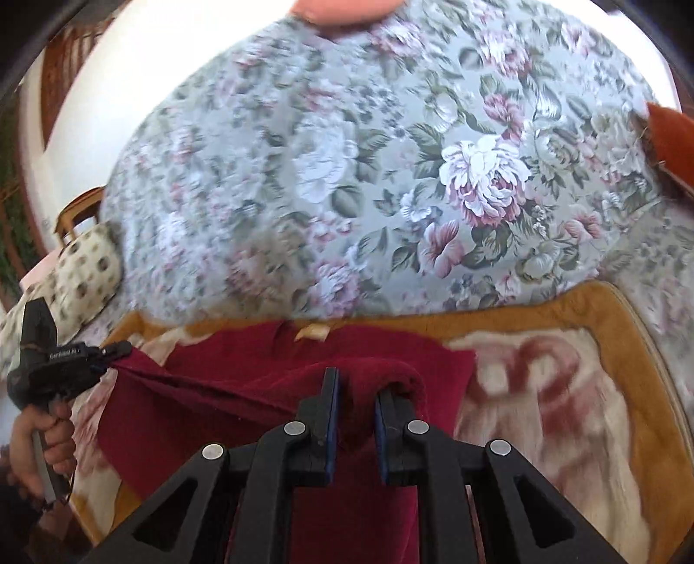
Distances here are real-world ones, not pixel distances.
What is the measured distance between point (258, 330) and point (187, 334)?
0.646ft

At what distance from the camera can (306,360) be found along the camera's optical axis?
1.040 ft

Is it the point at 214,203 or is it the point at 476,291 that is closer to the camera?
the point at 476,291

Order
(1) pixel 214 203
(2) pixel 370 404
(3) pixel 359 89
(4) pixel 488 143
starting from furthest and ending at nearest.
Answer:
(1) pixel 214 203 > (3) pixel 359 89 > (4) pixel 488 143 > (2) pixel 370 404

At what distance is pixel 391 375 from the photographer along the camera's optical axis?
0.102 meters

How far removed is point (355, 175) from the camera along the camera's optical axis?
0.332 m

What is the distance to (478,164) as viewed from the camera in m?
0.273

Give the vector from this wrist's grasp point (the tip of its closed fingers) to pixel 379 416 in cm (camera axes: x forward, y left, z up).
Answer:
(-4.4, -0.9, 0.0)

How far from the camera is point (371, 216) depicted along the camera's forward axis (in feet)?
1.095

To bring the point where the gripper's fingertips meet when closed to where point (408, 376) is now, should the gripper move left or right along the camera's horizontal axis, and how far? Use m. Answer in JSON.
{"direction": "right", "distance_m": 0.023}

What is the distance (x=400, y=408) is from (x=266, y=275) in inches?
14.07

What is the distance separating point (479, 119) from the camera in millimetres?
254

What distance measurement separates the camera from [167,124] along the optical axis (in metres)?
0.381

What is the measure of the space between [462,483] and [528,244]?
312 mm

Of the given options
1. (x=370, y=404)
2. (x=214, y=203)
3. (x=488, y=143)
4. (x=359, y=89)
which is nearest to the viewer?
(x=370, y=404)

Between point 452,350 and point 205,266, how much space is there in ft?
1.440

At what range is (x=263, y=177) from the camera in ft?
1.236

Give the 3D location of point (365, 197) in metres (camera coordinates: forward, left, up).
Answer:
(0.333, -0.021, 0.146)

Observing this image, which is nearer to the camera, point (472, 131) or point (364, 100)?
point (472, 131)

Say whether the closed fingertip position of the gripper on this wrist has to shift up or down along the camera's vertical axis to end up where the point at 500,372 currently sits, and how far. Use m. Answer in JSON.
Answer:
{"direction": "down", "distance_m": 0.026}

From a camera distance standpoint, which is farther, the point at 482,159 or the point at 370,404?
the point at 482,159

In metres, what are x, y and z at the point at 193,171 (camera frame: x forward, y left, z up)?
(0.416, 0.310, 0.271)

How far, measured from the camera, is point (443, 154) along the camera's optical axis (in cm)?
28.6

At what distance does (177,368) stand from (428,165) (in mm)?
462

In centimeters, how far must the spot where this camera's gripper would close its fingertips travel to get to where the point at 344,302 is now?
25.5

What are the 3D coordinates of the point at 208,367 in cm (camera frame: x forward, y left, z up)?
(33.5, 19.9, -8.5)

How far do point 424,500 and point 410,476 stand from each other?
1.3 cm
